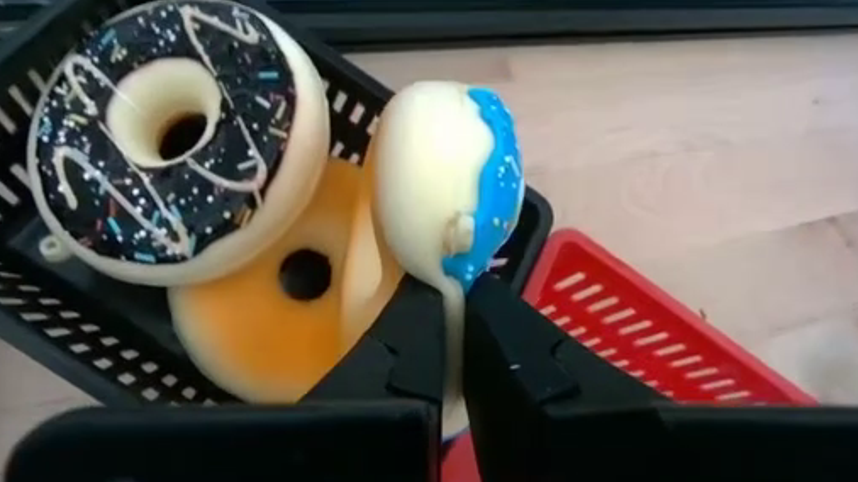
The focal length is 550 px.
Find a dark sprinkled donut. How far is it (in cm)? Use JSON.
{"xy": [144, 214], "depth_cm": 13.6}
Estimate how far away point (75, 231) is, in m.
0.137
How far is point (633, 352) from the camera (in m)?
0.195
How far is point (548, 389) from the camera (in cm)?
6.1
